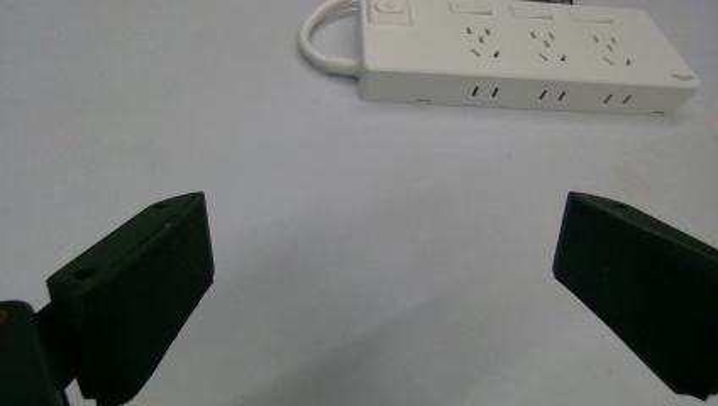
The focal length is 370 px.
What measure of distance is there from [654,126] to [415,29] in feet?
0.557

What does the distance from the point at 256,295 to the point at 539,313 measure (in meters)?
0.128

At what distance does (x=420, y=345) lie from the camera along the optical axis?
0.156 m

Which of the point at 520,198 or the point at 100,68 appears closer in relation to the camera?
the point at 520,198

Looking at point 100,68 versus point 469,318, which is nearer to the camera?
point 469,318

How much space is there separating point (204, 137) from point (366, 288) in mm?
124

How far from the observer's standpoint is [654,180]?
216mm

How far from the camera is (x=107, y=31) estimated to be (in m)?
0.246

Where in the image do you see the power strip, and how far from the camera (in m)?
[517, 58], 0.226 m

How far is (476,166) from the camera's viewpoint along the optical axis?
210 mm

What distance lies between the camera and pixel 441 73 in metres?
0.215

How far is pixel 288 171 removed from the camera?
7.82 inches

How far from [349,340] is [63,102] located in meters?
0.212

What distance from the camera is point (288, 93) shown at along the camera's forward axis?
229 millimetres

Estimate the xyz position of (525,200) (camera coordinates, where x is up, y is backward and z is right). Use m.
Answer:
(0.002, -0.201, 0.091)

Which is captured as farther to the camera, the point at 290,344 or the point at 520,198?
the point at 520,198

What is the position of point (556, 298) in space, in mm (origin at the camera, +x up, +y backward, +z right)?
(-45, -172, 93)

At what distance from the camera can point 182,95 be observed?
8.71 inches
